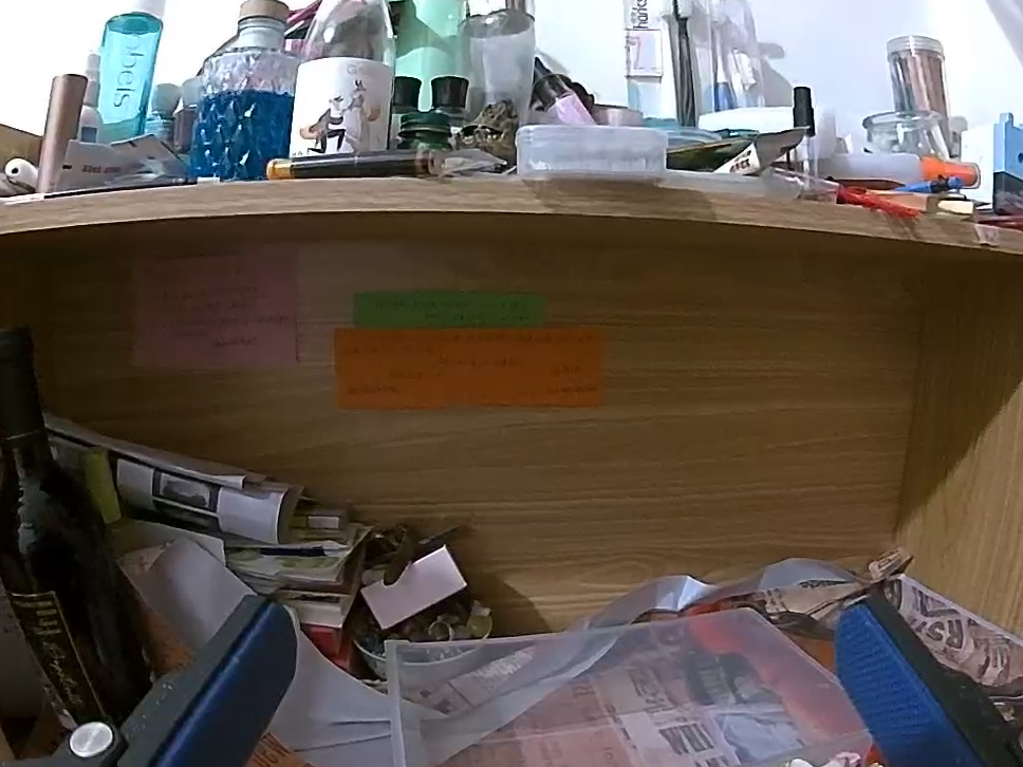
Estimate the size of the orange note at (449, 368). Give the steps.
Real size ≈ 20.9 cm
Opposite edges: (336, 369), (602, 367)
Apparent size = √((602 − 336)² + (369 − 367)²) = 266 px
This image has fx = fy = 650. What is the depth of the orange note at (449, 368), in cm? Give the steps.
Depth = focal length × real size / apparent size = 650 × 20.9 / 266 = 51.1 cm
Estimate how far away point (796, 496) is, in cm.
57.4
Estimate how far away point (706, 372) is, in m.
0.532
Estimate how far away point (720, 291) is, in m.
0.519
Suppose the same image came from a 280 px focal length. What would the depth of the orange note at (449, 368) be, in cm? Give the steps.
Depth = focal length × real size / apparent size = 280 × 20.9 / 266 = 22.0 cm
